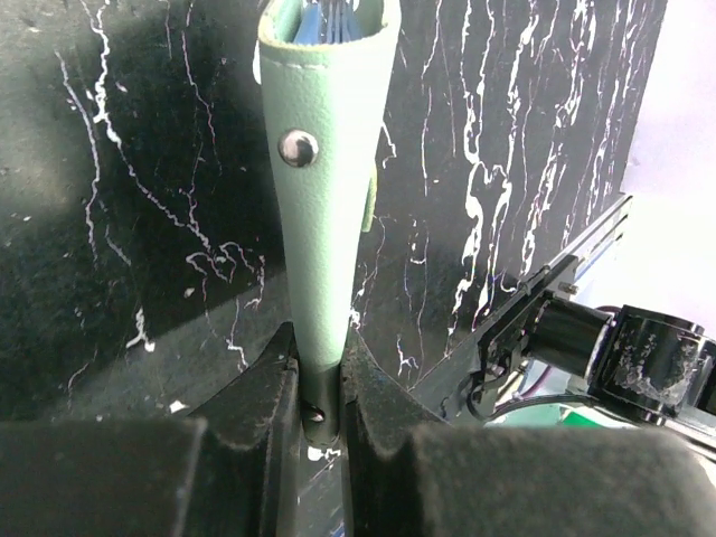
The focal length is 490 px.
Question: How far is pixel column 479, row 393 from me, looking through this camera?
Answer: 0.405m

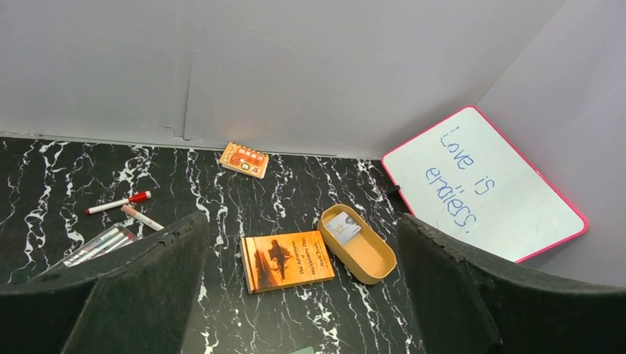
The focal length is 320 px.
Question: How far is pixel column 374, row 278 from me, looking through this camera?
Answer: 0.653m

